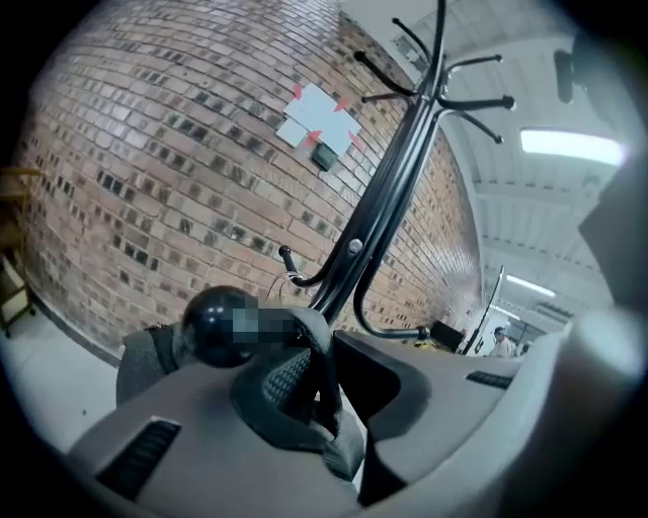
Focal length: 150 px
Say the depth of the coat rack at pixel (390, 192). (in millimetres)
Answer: 146 millimetres
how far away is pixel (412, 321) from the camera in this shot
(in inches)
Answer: 52.6 inches
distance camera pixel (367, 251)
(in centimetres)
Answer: 14.9 centimetres
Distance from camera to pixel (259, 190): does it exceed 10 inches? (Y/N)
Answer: Y
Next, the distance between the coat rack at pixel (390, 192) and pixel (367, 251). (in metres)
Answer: 0.067 metres
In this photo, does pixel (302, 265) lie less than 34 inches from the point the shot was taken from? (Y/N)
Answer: Y
